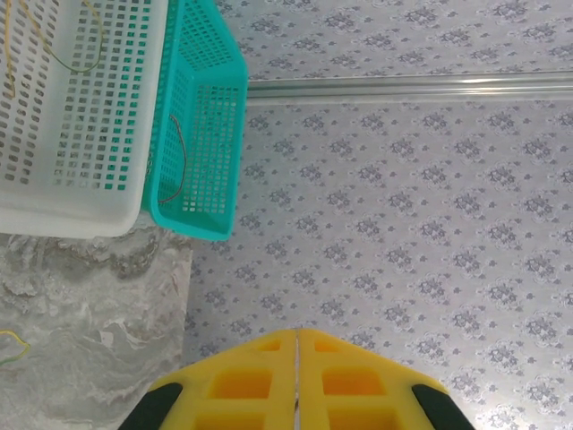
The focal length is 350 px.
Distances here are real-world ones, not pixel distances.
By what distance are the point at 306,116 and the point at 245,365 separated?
2.549 ft

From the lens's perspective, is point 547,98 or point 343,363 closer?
point 343,363

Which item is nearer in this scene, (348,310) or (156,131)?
(156,131)

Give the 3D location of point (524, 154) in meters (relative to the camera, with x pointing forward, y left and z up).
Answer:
(0.701, -0.471, 0.123)

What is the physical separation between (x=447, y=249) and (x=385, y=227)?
12.9cm

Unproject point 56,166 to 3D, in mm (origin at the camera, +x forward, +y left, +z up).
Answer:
(375, 252, 53)

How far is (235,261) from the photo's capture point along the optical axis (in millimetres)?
785

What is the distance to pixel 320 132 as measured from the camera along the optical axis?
2.595 ft

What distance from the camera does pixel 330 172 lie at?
77.3cm

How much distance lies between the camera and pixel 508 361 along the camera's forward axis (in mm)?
654

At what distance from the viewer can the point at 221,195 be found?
2.153 ft

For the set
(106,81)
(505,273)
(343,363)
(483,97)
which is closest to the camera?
(343,363)

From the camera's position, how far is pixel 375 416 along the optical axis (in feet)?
0.191

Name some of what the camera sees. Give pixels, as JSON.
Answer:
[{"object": "dark wire", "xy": [184, 165]}]

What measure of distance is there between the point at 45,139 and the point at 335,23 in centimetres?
47.2

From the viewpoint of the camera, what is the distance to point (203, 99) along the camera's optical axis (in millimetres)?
688

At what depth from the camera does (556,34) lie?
22.83 inches

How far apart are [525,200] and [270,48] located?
0.581 m
